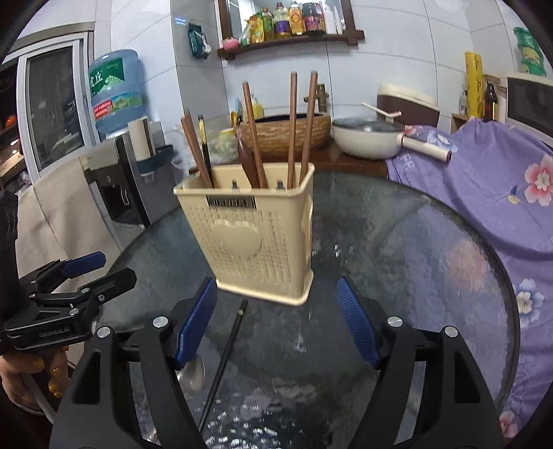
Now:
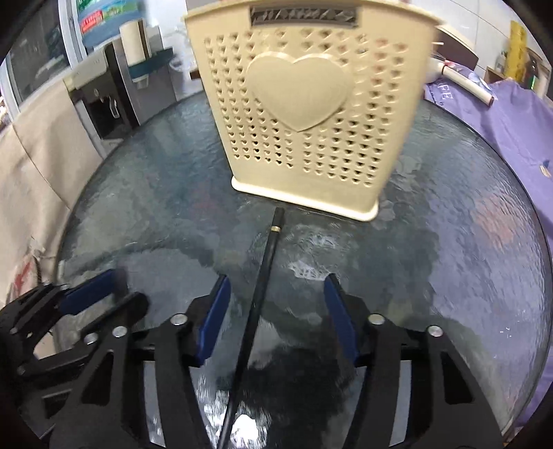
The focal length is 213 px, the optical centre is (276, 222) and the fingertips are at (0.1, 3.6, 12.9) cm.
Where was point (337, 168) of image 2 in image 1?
[270, 277]
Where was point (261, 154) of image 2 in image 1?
[229, 269]
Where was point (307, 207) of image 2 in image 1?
[261, 298]
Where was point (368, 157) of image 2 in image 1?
[284, 271]
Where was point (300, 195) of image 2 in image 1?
[256, 292]
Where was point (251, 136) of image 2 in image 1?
[221, 260]
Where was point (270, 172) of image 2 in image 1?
[236, 279]
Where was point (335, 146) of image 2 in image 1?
[265, 267]
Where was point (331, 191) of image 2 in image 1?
[272, 289]
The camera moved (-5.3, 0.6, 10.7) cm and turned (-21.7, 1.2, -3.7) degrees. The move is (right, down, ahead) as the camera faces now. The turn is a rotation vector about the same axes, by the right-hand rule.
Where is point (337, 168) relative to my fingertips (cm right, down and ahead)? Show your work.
Same point in image 1: (270, 277)
Lens distortion: small
With the camera's turn undone = (270, 277) rotated by (21.7, -1.2, 3.7) degrees = (265, 194)
Shift in x = 265 − 337 = -72 px
Pixels from centre = 265 − 276 = -11 px
Depth = (focal length × move right − pixels from centre × move ahead) / shift = (213 × (-5.3) − (-11) × 10.7) / (-72) = (-1128.9 − (-117.7)) / (-72) = -1011.2 / (-72) = 14.0 cm
Right of the camera ≈ 4.3 cm
Down from the camera ≈ -3.8 cm
From the fingertips = (right, down, depth) − fingertips = (4.3, -3.8, 14.0) − (0.1, 3.6, 12.9) = (4.2, -7.4, 1.1) cm
If I closed now, would that point be between the fingertips? no
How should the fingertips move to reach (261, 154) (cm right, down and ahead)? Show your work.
Same point in image 1: (229, 269)
Lens distortion: small
With the camera's turn undone = (229, 269) rotated by (21.7, -1.2, 3.7) degrees = (224, 184)
Shift in x = 224 − 261 = -37 px
Pixels from centre = 224 − 276 = -52 px
Depth = (focal length × move right − pixels from centre × move ahead) / shift = (213 × (-5.3) − (-52) × 10.7) / (-37) = (-1128.9 − (-556.4)) / (-37) = -572.5 / (-37) = 15.5 cm
Right of the camera ≈ -1.1 cm
Down from the camera ≈ -5.2 cm
From the fingertips = (right, down, depth) − fingertips = (-1.1, -5.2, 15.5) − (0.1, 3.6, 12.9) = (-1.2, -8.8, 2.6) cm
If I closed now, would that point be between the fingertips? no
